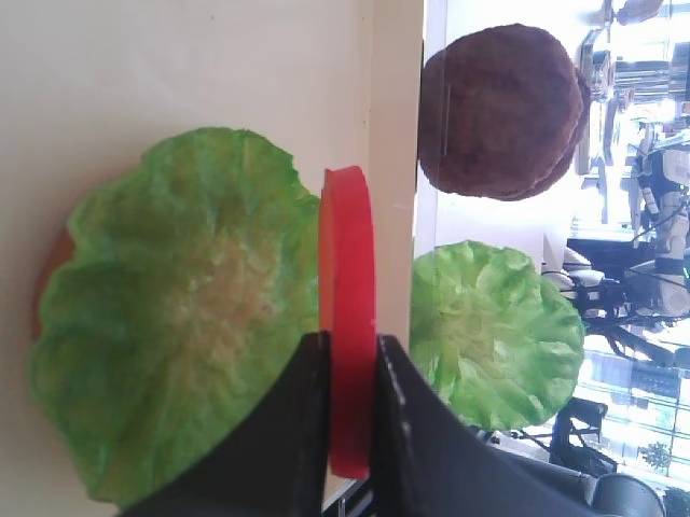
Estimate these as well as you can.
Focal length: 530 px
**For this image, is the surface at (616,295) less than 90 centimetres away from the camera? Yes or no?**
no

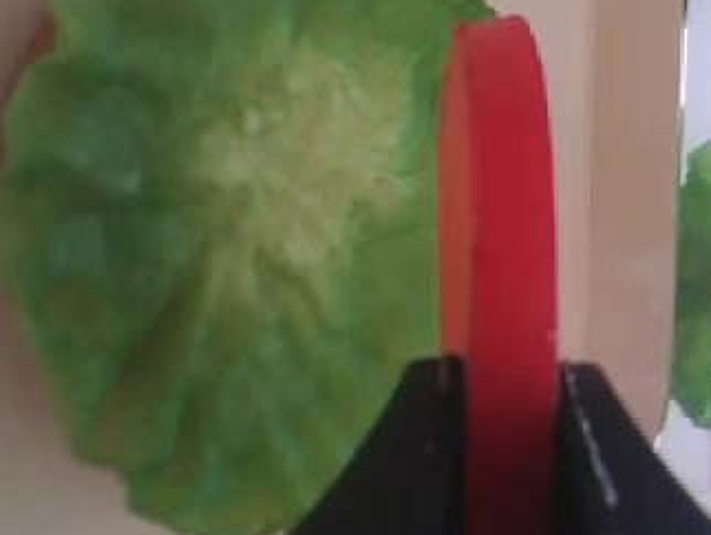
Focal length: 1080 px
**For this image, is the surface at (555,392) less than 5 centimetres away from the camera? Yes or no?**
no

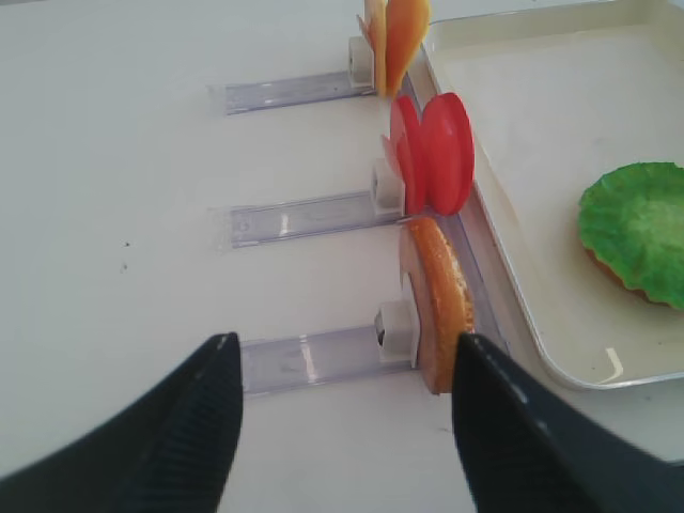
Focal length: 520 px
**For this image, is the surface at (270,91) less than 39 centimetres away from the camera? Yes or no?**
no

